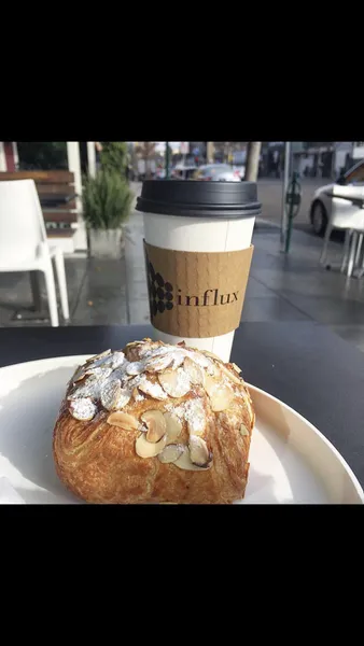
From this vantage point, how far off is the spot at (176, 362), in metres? Roughly 0.379 metres from the viewpoint.
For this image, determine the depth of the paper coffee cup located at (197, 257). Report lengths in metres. It's 0.458 metres away.
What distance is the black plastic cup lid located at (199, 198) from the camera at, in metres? The depth is 0.441 metres.
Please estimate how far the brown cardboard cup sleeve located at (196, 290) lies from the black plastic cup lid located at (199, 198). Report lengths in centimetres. The distance is about 7.1 centimetres.
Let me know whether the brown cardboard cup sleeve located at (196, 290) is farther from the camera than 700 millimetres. Nope
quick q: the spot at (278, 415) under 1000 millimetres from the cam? Yep
